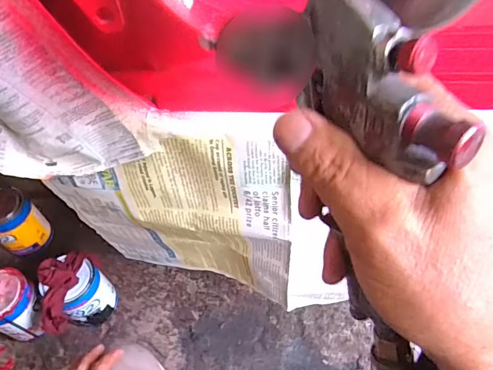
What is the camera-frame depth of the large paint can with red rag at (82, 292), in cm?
79.2
